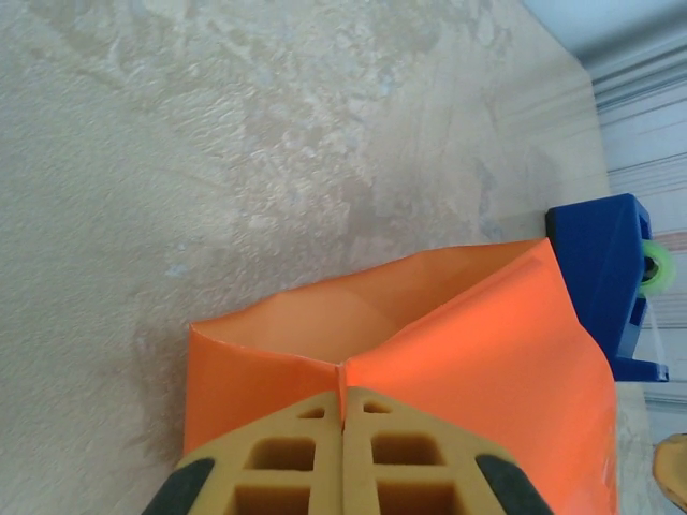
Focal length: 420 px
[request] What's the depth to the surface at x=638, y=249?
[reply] 12.6 in
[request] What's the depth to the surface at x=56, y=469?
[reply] 4.1 in
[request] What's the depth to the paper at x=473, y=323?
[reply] 5.6 in
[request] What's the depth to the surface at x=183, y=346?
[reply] 5.2 in
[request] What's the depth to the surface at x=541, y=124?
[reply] 15.9 in
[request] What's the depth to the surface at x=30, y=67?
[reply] 4.5 in
